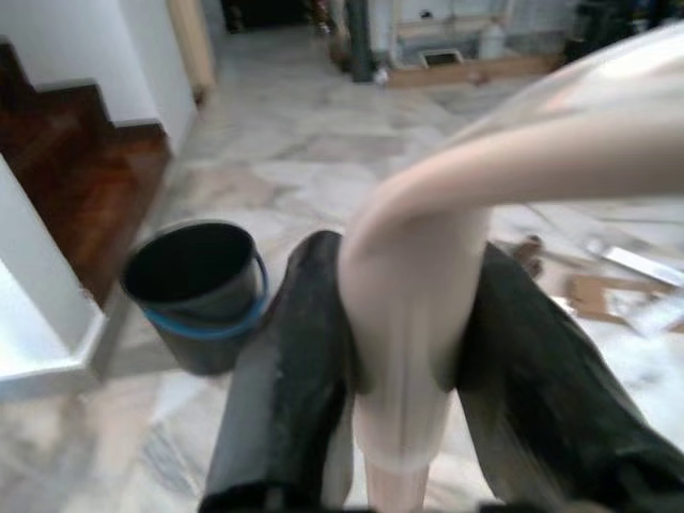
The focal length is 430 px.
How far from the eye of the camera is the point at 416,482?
0.11 metres

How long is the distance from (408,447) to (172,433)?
962mm

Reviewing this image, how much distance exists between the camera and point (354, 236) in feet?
0.20

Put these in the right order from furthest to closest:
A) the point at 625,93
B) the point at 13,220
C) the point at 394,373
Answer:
the point at 13,220 → the point at 394,373 → the point at 625,93

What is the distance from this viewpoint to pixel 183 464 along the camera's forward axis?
2.822ft

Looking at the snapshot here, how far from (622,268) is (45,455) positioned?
58.03 inches

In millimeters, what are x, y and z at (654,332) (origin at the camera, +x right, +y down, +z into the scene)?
(735, 196, 1008)

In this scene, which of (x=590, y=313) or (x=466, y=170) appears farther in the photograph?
(x=590, y=313)

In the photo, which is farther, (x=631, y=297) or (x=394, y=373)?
(x=631, y=297)

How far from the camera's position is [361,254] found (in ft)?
0.20

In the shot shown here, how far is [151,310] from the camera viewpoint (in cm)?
83.2

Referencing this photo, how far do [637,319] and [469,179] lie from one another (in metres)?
1.20

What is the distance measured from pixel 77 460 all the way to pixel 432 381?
41.78 inches

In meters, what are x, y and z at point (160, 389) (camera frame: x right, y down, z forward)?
(-0.424, 0.325, 0.995)

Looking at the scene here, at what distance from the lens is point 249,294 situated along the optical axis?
36.74 inches

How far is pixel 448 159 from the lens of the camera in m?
0.06

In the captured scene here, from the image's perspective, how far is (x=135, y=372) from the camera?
1.04 m

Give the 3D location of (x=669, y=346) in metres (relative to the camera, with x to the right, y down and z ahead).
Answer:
(0.750, 0.223, 0.983)

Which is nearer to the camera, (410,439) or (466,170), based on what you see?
(466,170)

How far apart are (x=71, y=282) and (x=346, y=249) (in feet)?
3.65

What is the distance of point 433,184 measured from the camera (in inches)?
2.51

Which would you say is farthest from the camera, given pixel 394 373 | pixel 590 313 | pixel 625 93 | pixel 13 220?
pixel 590 313
